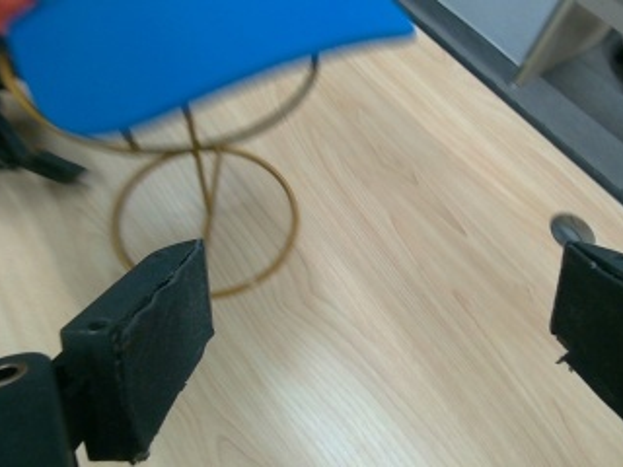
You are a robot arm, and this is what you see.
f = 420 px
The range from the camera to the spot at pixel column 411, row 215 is 40.8 centimetres.
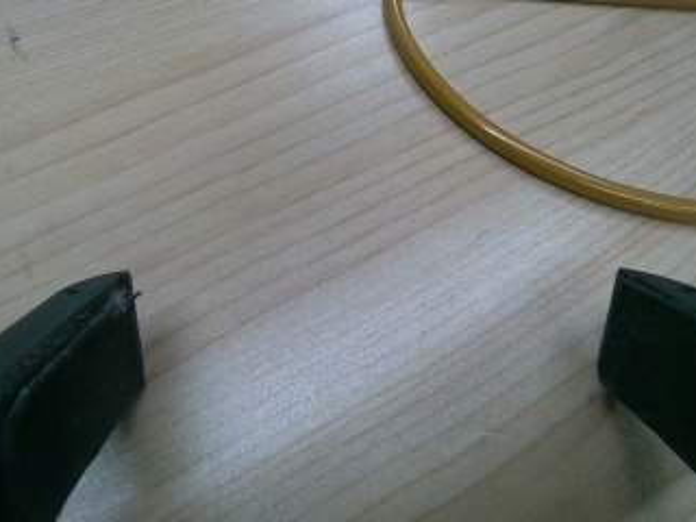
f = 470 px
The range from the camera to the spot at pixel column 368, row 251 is 15.0 centimetres.
